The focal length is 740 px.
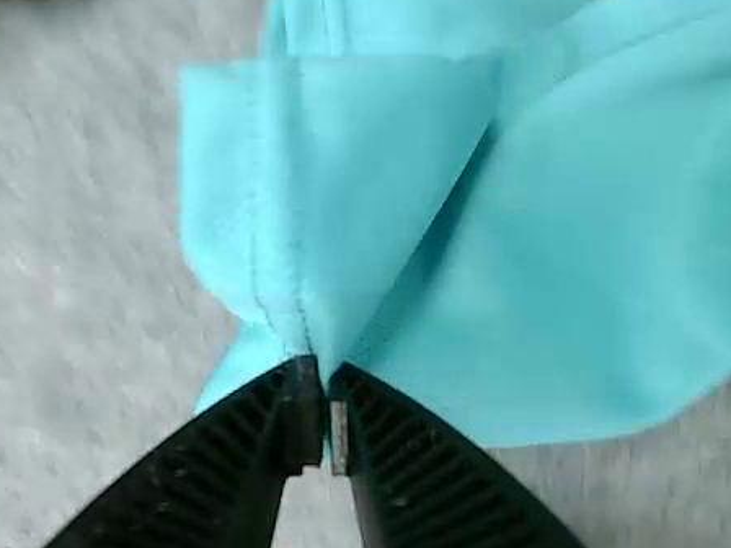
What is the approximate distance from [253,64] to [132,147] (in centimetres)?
5.8

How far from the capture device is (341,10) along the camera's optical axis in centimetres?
21.6

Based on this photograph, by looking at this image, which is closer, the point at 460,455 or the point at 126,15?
the point at 460,455

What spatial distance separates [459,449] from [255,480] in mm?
29

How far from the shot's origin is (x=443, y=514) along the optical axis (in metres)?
0.094

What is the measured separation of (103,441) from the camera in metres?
0.278

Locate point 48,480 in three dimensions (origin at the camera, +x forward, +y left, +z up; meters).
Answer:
(0.284, 0.122, -0.079)

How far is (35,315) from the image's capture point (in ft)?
0.875

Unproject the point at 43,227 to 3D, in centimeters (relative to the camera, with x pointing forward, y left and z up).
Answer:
(25.7, 11.3, 1.6)

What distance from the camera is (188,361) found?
0.268m

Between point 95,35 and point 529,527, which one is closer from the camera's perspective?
point 529,527

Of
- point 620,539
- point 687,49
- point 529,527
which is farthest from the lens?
point 620,539

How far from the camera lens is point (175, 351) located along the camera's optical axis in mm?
267

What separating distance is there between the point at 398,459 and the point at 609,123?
0.427 ft

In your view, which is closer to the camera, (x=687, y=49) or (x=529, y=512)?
(x=529, y=512)

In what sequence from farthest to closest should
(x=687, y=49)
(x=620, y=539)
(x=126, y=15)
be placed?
(x=620, y=539) → (x=126, y=15) → (x=687, y=49)

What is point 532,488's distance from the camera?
0.273 m

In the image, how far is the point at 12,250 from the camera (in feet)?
0.854

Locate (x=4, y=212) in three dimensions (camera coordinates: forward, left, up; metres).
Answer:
(0.257, 0.126, 0.021)

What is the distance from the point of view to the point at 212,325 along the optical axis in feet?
0.865

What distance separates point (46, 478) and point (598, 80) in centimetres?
24.1

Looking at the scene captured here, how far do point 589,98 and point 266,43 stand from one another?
0.103 m

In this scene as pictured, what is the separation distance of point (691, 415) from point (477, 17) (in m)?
0.155
